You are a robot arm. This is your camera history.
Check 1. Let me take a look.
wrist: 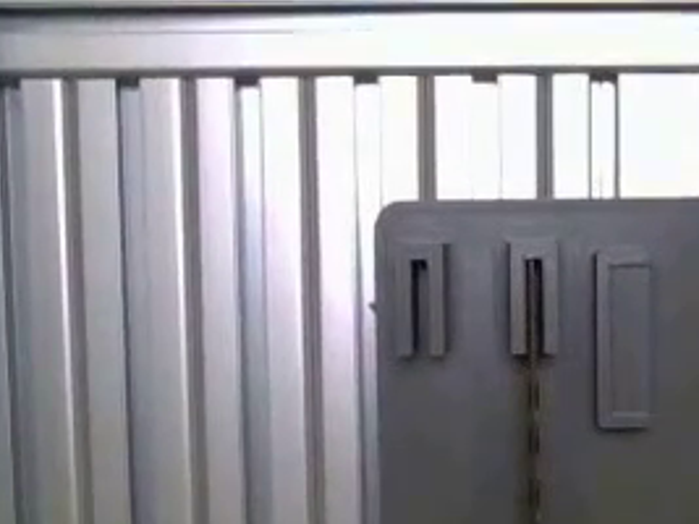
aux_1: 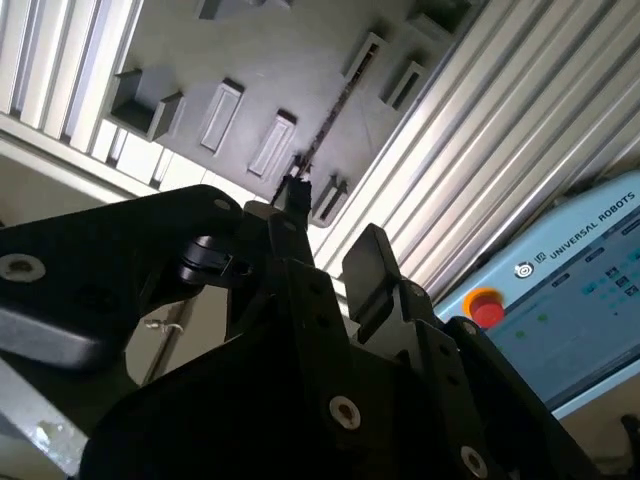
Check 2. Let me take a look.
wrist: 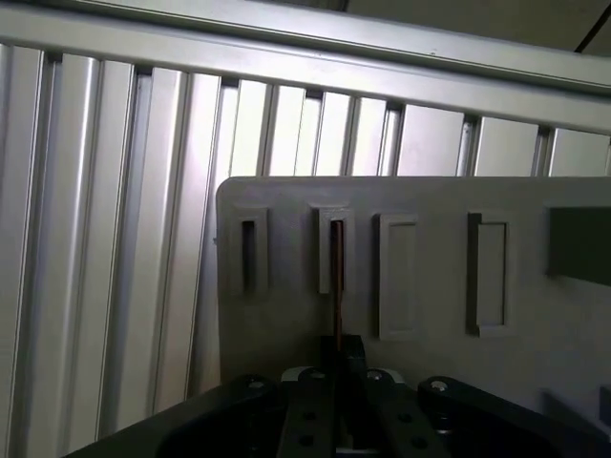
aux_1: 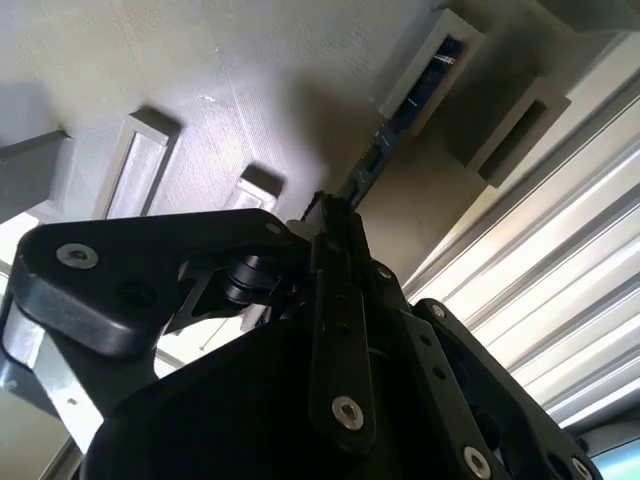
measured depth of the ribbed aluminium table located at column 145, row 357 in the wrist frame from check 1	0.366 meters
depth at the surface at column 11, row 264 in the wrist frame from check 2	0.171 meters
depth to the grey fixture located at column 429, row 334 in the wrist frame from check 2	0.180 meters
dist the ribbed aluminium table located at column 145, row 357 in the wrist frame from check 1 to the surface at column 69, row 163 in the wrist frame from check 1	0.070 meters
